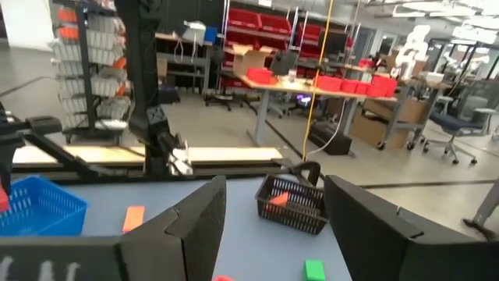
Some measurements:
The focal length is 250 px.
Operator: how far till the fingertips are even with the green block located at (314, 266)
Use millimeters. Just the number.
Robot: 215
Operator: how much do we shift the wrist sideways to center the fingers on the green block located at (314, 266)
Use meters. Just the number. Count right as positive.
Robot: 0.094
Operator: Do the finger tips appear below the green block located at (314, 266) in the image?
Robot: no
